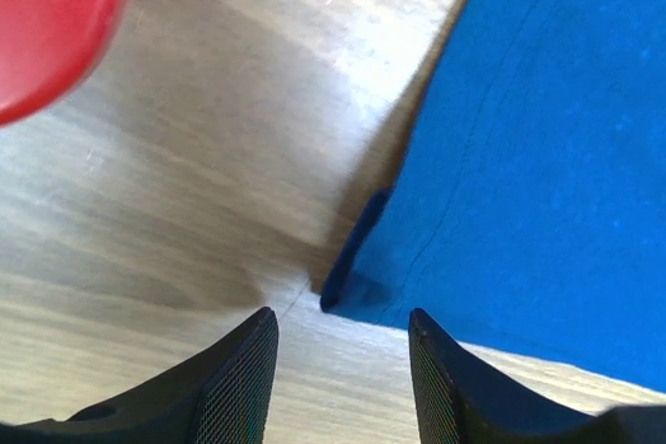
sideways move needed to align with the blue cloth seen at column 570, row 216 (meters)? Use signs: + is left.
-0.082
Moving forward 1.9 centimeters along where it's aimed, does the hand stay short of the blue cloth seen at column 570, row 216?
Yep.
